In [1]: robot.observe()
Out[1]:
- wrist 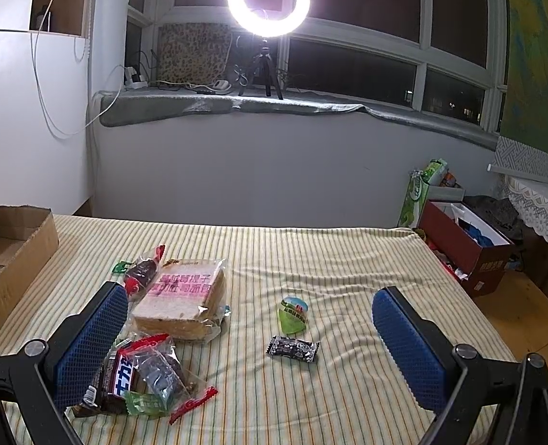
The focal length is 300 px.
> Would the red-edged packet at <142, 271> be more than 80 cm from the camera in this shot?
No
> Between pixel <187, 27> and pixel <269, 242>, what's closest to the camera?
Pixel <269, 242>
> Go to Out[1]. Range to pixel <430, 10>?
~131.4 cm
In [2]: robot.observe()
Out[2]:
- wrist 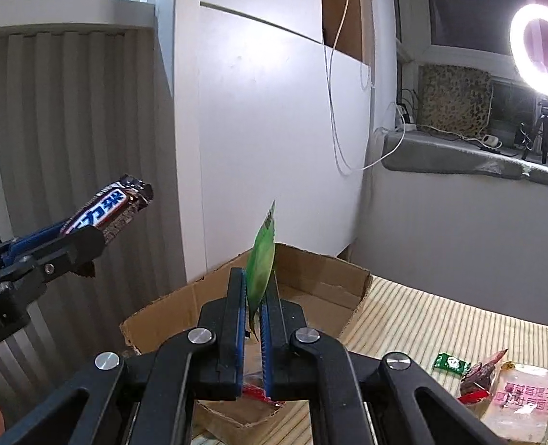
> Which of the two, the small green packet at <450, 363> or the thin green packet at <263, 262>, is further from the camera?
The small green packet
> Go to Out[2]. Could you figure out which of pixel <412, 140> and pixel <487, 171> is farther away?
Pixel <412, 140>
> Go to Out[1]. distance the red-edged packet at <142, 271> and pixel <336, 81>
~154.7 cm
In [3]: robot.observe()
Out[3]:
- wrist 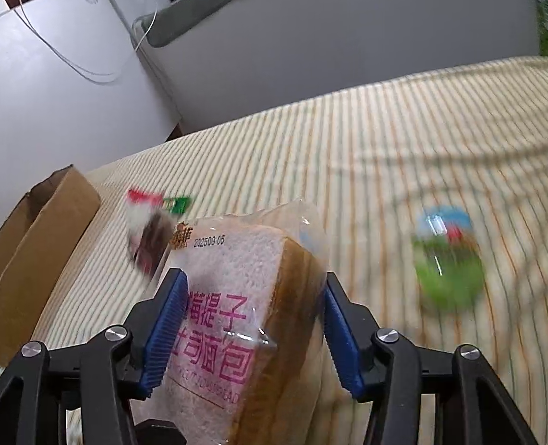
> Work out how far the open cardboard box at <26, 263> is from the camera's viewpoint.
~21.7 cm
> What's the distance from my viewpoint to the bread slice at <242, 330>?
~8.8 cm
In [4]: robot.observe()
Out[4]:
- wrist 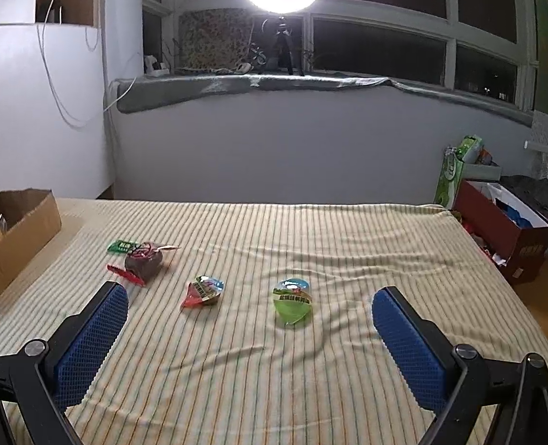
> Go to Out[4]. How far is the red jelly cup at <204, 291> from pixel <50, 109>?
~60.9 cm
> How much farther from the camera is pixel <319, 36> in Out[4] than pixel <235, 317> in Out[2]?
122.3 cm
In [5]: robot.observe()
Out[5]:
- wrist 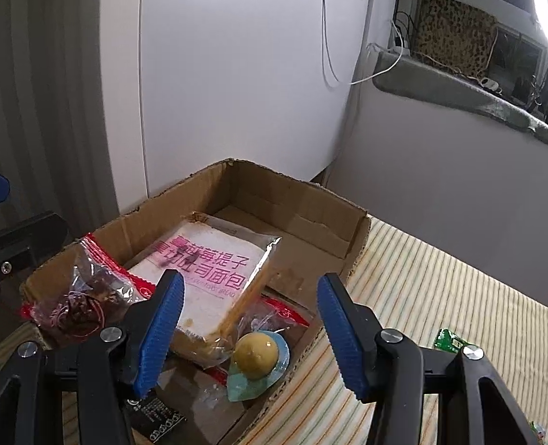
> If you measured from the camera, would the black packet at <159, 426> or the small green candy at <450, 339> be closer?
The black packet
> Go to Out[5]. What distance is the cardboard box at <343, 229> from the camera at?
~28.9 cm
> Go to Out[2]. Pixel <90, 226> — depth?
~14.1 cm
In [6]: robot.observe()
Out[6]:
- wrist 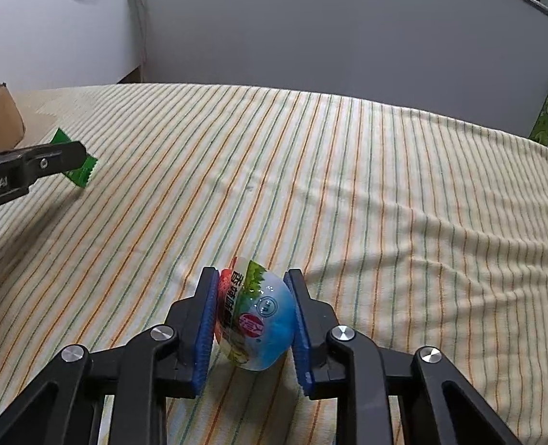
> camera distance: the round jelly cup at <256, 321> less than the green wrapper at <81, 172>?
Yes
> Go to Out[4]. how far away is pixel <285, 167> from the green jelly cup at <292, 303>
~65.0 cm
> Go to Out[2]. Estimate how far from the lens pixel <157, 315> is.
~28.4 cm
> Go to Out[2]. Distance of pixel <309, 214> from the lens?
~60.3 cm
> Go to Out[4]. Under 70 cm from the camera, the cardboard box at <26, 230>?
Yes
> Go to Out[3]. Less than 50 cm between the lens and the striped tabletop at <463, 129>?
Yes
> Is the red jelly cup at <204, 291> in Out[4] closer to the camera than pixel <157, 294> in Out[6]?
No
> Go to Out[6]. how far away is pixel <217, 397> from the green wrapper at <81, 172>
~16.2 cm
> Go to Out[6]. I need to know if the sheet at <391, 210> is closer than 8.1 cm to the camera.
No
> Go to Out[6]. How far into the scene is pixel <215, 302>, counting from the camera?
~9.7 cm
